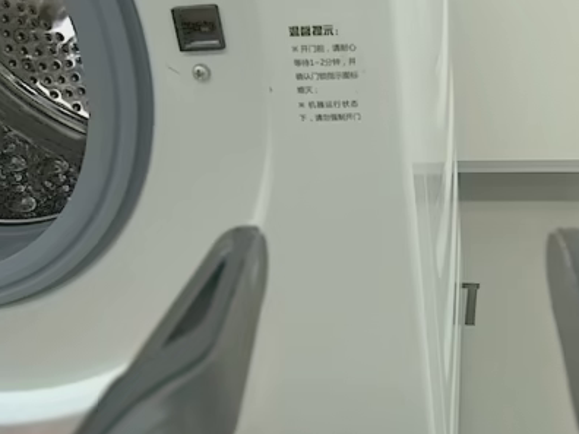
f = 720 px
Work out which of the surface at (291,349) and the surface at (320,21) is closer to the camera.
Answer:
The surface at (320,21), I think.
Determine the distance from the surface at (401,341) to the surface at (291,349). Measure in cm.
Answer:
About 5.6 cm.
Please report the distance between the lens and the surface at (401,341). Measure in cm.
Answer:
It's roughly 35.4 cm from the lens.
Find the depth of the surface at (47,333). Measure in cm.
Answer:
Approximately 42.3 cm.
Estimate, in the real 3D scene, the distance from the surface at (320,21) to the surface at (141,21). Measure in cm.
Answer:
Estimated: 8.3 cm.
